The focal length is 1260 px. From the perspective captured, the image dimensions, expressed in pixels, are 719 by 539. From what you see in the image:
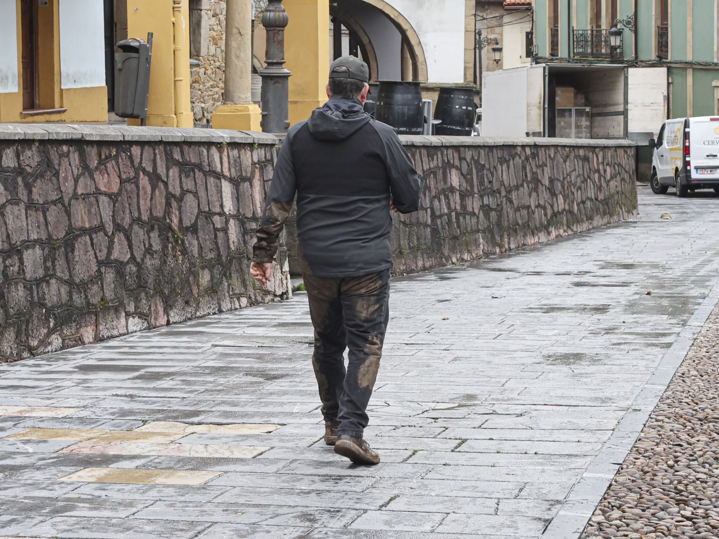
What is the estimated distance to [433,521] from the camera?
4.19 metres

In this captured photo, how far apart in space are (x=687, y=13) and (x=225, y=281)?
112ft

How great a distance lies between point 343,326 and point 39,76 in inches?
607

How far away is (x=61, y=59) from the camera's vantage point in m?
19.7

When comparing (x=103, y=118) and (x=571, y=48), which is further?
(x=571, y=48)

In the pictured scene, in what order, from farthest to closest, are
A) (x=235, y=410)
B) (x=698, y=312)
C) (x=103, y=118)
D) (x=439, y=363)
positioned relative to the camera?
(x=103, y=118) > (x=698, y=312) > (x=439, y=363) > (x=235, y=410)

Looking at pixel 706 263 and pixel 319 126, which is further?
pixel 706 263

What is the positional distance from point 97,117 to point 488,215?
25.6 ft

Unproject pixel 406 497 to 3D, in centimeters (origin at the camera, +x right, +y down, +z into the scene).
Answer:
(17, 81, 451)

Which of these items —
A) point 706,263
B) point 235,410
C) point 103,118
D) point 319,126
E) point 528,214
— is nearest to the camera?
point 319,126

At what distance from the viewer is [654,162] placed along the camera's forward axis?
3407cm

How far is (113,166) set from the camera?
28.9 feet

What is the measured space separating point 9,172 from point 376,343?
3.49m

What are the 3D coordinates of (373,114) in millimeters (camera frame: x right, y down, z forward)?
(221, -2386, 19484)

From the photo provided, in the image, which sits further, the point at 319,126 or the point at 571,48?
the point at 571,48

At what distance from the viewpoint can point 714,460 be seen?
5.12 meters

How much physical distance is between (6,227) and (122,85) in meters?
9.66

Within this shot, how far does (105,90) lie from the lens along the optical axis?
20434 millimetres

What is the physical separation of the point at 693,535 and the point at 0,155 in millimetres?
5101

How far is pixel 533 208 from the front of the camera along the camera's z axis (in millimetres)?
17228

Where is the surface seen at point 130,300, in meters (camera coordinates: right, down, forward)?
(-1.62, 0.22, 8.93)

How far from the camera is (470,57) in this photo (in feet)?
102

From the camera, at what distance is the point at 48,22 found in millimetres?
19670
